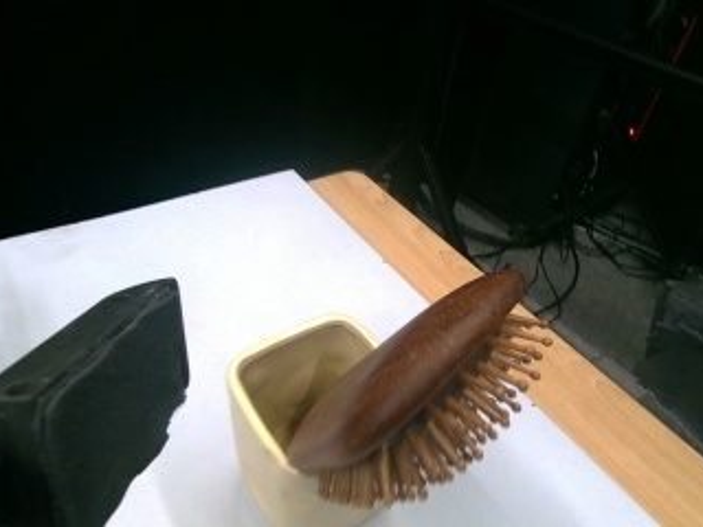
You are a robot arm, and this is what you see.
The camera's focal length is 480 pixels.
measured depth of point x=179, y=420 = 343 millimeters
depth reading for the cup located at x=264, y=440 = 219 millimeters
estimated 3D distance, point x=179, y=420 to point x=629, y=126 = 1872 millimeters
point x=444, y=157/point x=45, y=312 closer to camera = Point x=45, y=312
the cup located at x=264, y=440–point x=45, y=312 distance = 288 millimeters
